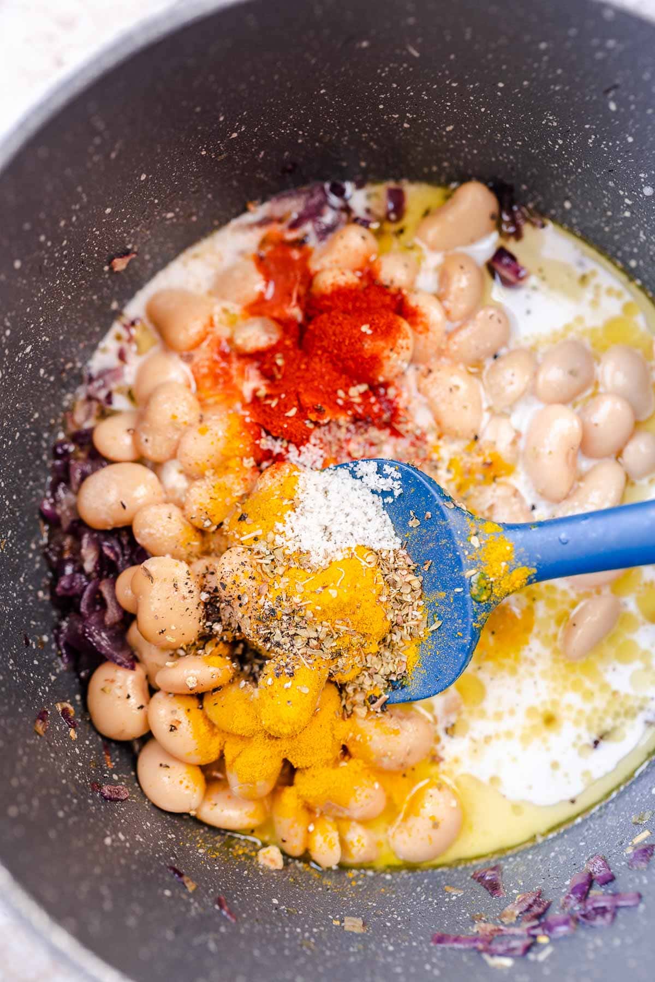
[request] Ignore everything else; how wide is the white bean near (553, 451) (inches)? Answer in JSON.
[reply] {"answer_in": 0.5}
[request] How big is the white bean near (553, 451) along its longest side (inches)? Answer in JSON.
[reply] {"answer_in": 0.9}
